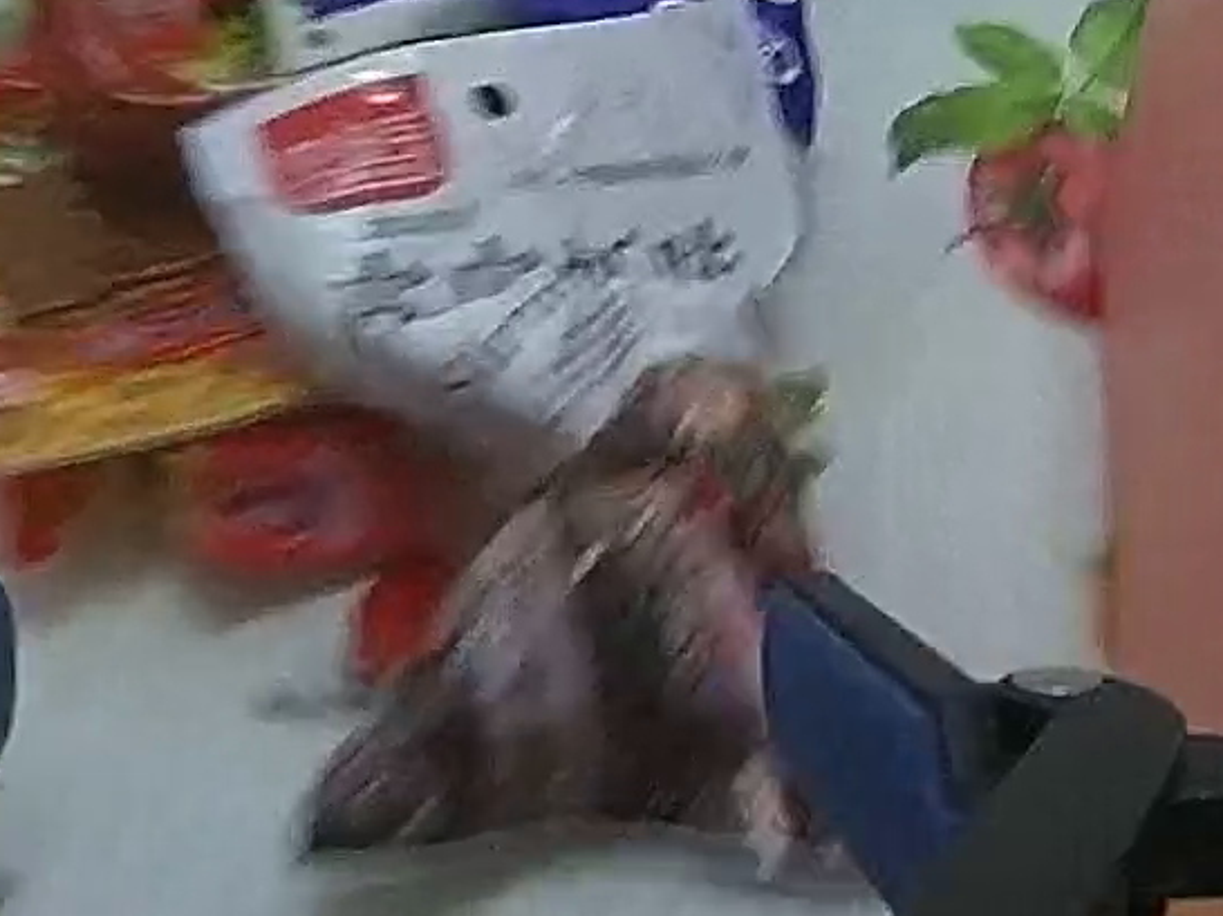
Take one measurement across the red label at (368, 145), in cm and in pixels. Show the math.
Actual size ≈ 3.4 cm
Opposite edges: (265, 172), (438, 128)
Size in the image = √((438 − 265)² + (172 − 128)²) = 179 px
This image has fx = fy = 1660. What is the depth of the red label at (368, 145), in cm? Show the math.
Distance from the camera = focal length × actual size ÷ size in the image = 1660 × 3.4 ÷ 179 = 31.5 cm
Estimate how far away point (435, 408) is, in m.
0.287
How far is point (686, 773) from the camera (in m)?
0.248
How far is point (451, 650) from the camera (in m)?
0.250
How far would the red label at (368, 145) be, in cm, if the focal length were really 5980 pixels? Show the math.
Distance from the camera = focal length × actual size ÷ size in the image = 5980 × 3.4 ÷ 179 = 113.6 cm
